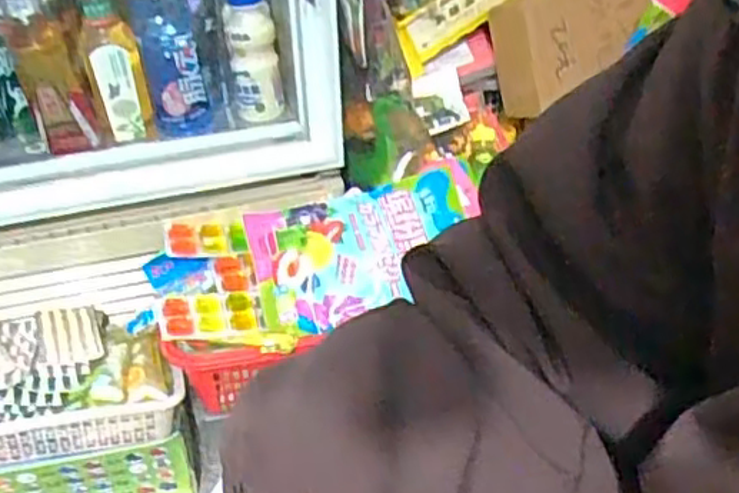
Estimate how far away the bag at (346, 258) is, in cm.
92.7
